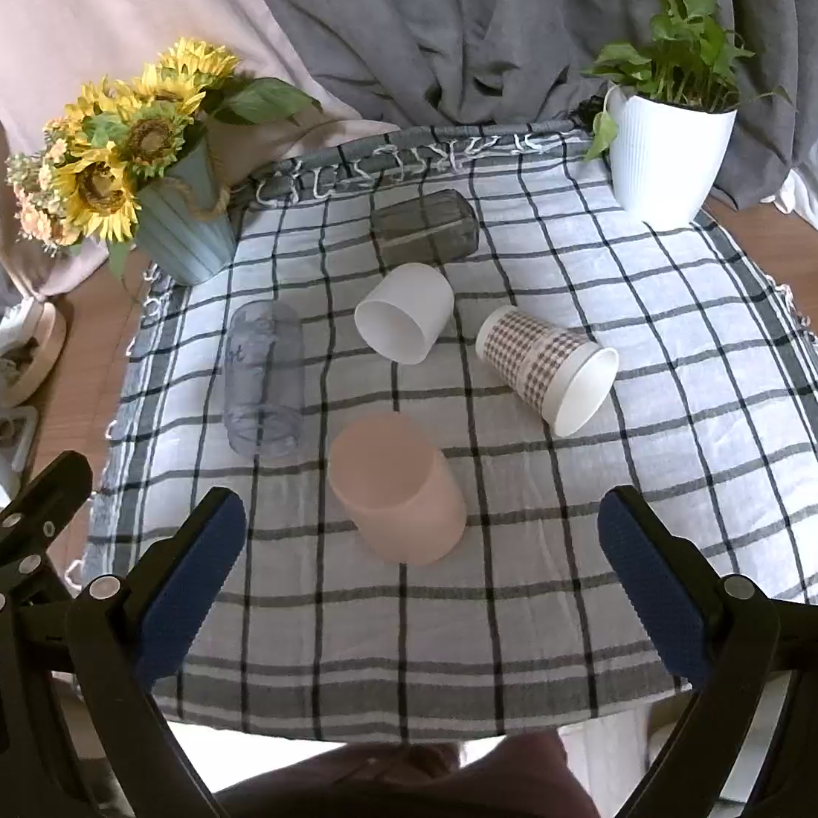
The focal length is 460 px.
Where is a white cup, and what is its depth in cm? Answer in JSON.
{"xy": [404, 312], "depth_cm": 34.1}
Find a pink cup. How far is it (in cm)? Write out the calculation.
Position in the image: (387, 474)
Edge pixels: (352, 518), (445, 458)
Size in pixels = √((445 − 352)² + (518 − 458)²) = 111 px
Actual size ≈ 5.6 cm
Depth = focal length × actual size ÷ size in pixels = 460 × 5.6 ÷ 111 = 23.2 cm
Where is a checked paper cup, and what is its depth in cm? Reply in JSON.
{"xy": [561, 372], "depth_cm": 28.8}
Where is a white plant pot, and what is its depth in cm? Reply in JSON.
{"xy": [668, 151], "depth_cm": 36.0}
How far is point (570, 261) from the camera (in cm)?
43.2
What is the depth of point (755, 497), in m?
0.267
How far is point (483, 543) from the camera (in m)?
0.293
